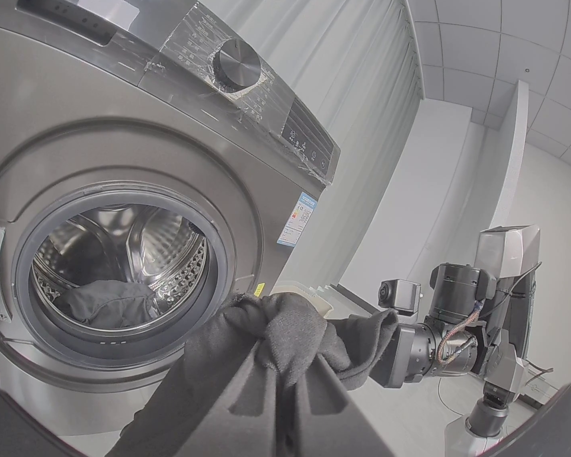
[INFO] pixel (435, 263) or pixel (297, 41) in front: pixel (297, 41)
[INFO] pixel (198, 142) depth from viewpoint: 228 mm
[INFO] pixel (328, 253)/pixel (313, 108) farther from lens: pixel (328, 253)
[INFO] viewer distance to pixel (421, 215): 2173 mm
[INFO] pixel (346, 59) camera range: 1062 mm
